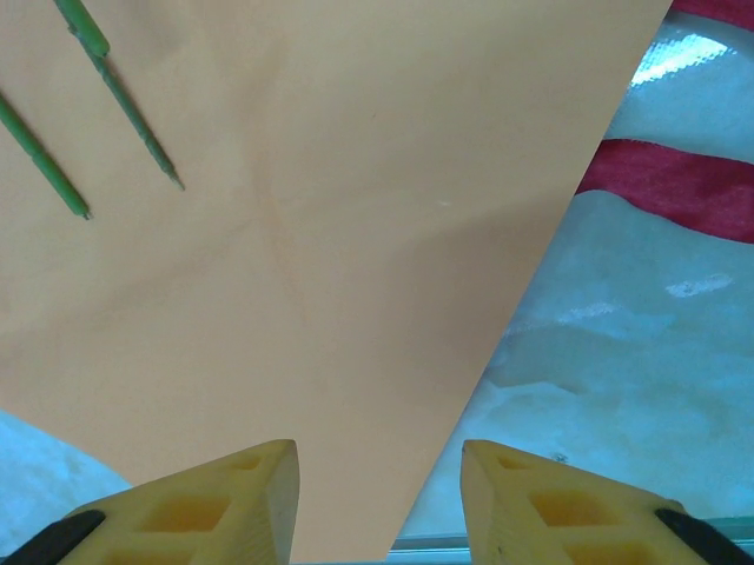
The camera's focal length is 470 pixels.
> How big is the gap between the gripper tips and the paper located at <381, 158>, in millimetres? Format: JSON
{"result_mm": 96}
